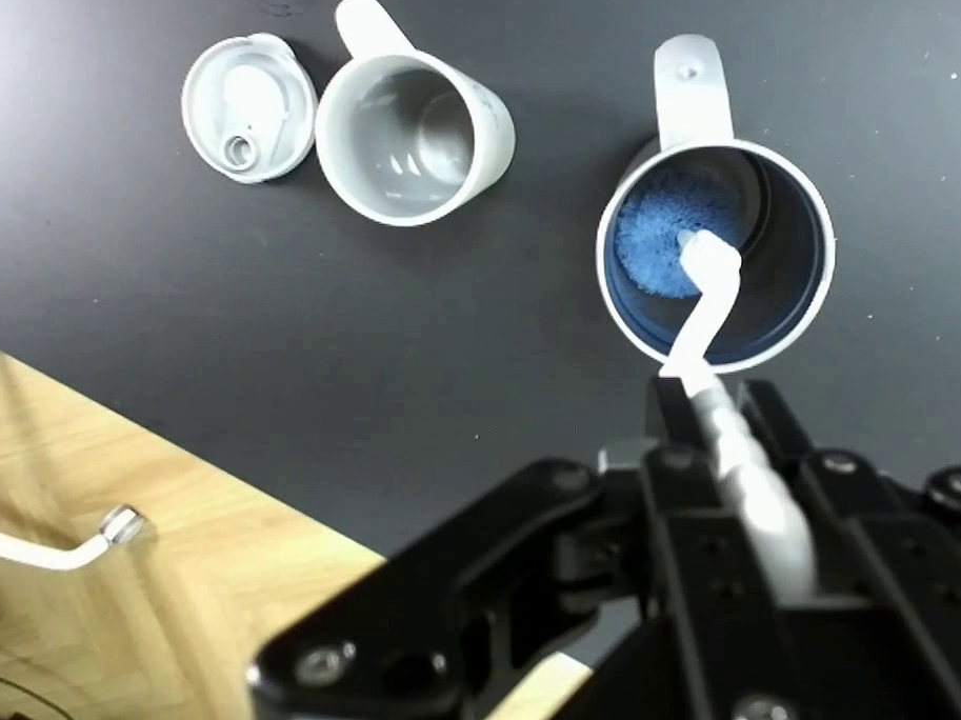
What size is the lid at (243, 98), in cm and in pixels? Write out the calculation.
Actual size ≈ 8.9 cm
Opposite edges: (216, 43), (281, 173)
Size in pixels = √((281 − 216)² + (173 − 43)²) = 145 px
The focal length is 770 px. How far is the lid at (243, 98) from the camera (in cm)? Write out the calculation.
Depth = focal length × actual size / size in pixels = 770 × 8.9 / 145 = 47.3 cm
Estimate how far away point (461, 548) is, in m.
0.103
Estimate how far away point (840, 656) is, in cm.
8.8
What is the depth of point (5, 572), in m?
1.580
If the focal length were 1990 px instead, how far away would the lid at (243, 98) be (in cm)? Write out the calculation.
Depth = focal length × actual size / size in pixels = 1990 × 8.9 / 145 = 122.1 cm
